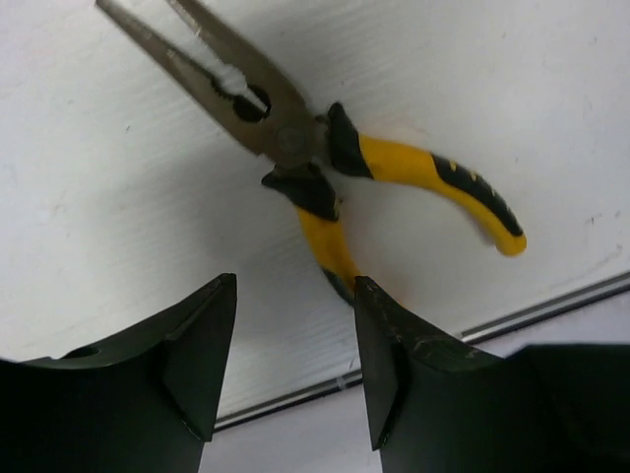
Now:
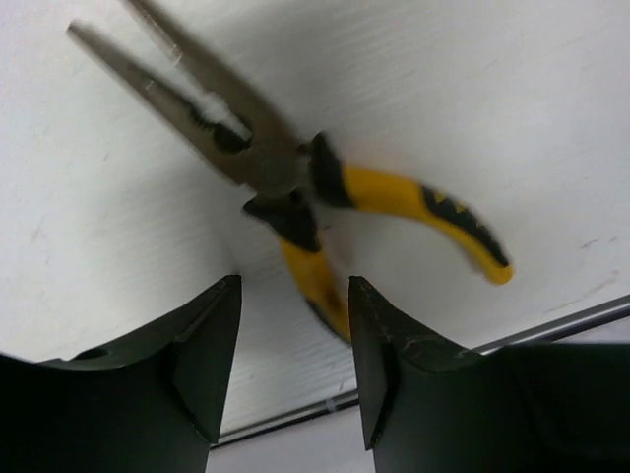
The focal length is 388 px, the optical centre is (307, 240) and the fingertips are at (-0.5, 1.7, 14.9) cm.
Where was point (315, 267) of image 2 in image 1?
[333, 238]
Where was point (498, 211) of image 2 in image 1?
[509, 183]
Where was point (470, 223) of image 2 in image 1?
[483, 192]
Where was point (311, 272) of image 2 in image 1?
[328, 243]
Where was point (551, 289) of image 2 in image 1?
[559, 263]
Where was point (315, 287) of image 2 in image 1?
[332, 258]
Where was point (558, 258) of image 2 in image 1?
[566, 232]
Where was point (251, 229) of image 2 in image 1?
[268, 204]
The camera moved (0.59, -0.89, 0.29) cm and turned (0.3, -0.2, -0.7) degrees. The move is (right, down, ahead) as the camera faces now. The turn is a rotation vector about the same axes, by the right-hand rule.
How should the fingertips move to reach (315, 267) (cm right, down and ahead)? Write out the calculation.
Same point in image 1: (333, 238)
Lens distortion: small
Corrected for the turn = (333, 238) rotated by (-0.3, 0.2, 0.7) degrees = (334, 240)
Parallax in y = 240 - 267 = -27 px
Pixels from centre = 240 - 240 = 0 px
Depth = (focal length * move down - pixels from centre * move ahead) / parallax = (388 * (-0.89) - 0 * 0.29) / (-27) = (-345.32 - 0) / (-27) = -345.32 / (-27) = 12.8 cm
Right of the camera = (x - centre x) * depth / focal length = (315 - 307) * 12.8 / 388 = 0.3 cm
Down from the camera = (y - centre y) * depth / focal length = (267 - 240) * 12.8 / 388 = 0.9 cm
From the fingertips = (right, down, depth) - fingertips = (0.3, 0.9, 12.8) - (-0.5, 1.7, 14.9) = (0.8, -0.8, -2.1) cm
Between the fingers? no
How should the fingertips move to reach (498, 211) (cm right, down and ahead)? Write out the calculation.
Same point in image 1: (509, 183)
Lens distortion: small
Corrected for the turn = (509, 183) rotated by (-0.3, 0.2, 0.7) degrees = (511, 187)
Parallax in y = 187 - 211 = -24 px
Pixels from centre = 187 - 240 = -53 px
Depth = (focal length * move down - pixels from centre * move ahead) / parallax = (388 * (-0.89) - (-53) * 0.29) / (-24) = (-345.32 - (-15.37)) / (-24) = -329.95 / (-24) = 13.7 cm
Right of the camera = (x - centre x) * depth / focal length = (498 - 307) * 13.7 / 388 = 6.7 cm
Down from the camera = (y - centre y) * depth / focal length = (211 - 240) * 13.7 / 388 = -1.0 cm
From the fingertips = (right, down, depth) - fingertips = (6.7, -1.0, 13.7) - (-0.5, 1.7, 14.9) = (7.2, -2.7, -1.2) cm
Between the fingers? no
